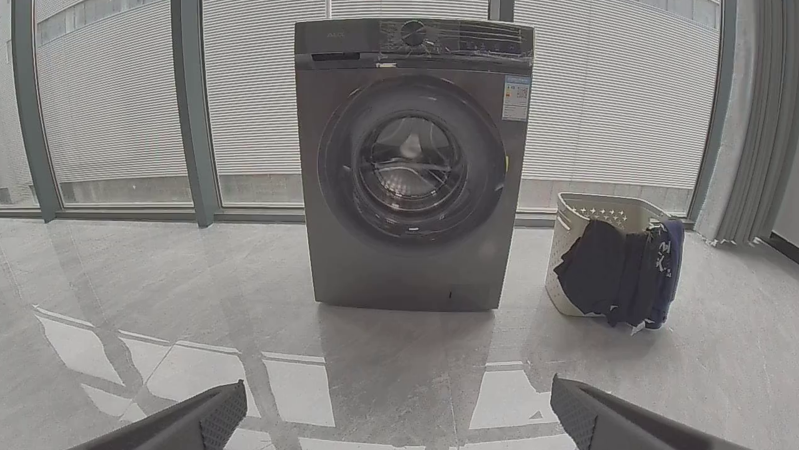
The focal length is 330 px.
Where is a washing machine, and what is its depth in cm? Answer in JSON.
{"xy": [411, 111], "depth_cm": 75.2}
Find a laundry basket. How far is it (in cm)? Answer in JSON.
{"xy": [631, 214], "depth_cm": 102.2}
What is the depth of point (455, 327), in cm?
94.4
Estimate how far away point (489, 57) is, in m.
0.692
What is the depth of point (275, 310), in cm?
100.6
